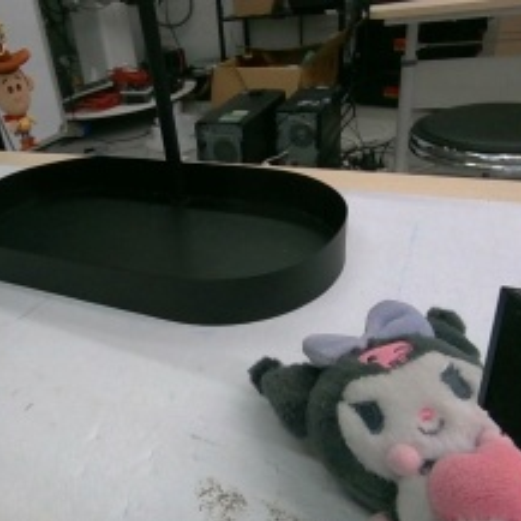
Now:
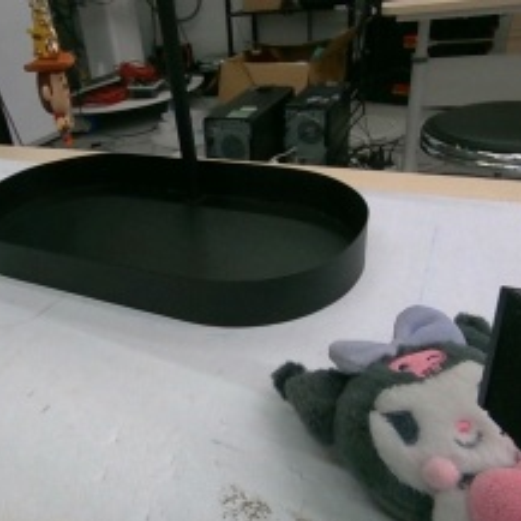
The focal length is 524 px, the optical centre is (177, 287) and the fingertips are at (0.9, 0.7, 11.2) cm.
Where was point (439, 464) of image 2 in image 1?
[402, 450]
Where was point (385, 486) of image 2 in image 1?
[353, 475]
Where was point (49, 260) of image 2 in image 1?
[34, 262]
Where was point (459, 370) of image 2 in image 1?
[423, 361]
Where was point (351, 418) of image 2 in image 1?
[321, 410]
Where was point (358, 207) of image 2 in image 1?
[338, 207]
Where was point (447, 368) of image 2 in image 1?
[412, 359]
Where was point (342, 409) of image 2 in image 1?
[313, 401]
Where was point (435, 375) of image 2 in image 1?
[401, 366]
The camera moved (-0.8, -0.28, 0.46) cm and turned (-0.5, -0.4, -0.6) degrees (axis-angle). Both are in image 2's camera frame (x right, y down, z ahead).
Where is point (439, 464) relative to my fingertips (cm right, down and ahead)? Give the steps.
In image 1: (402, 450)
Lens distortion: small
Corrected for the turn = (402, 450) rotated by (0.5, 0.4, 0.6) degrees = (404, 448)
Shift in x = 404 - 439 = -35 px
Pixels from centre = 404 - 177 = 227 px
Depth = (focal length × move right - pixels from centre × move ahead) / shift = (524 × (-0.8) - 227 × 0.46) / (-35) = (-419.2 - 104.42) / (-35) = -523.62 / (-35) = 15.0 cm
Right of the camera = (x - centre x) × depth / focal length = (439 - 177) × 15.0 / 524 = 7.5 cm
Down from the camera = (y - centre y) × depth / focal length = (464 - 287) × 15.0 / 524 = 5.1 cm
From the fingertips = (right, down, depth) - fingertips = (7.5, 5.1, 15.0) - (0.9, 0.7, 11.2) = (6.6, 4.4, 3.8) cm
Between the fingers? no
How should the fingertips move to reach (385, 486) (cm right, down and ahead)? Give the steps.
In image 1: (353, 475)
Lens distortion: small
Corrected for the turn = (353, 475) rotated by (0.5, 0.4, 0.6) degrees = (355, 472)
Shift in x = 355 - 385 = -30 px
Pixels from centre = 355 - 177 = 178 px
Depth = (focal length × move right - pixels from centre × move ahead) / shift = (524 × (-0.8) - 178 × 0.46) / (-30) = (-419.2 - 81.88) / (-30) = -501.08 / (-30) = 16.7 cm
Right of the camera = (x - centre x) × depth / focal length = (385 - 177) × 16.7 / 524 = 6.6 cm
Down from the camera = (y - centre y) × depth / focal length = (486 - 287) × 16.7 / 524 = 6.3 cm
From the fingertips = (right, down, depth) - fingertips = (6.6, 6.3, 16.7) - (0.9, 0.7, 11.2) = (5.7, 5.6, 5.5) cm
Between the fingers? no
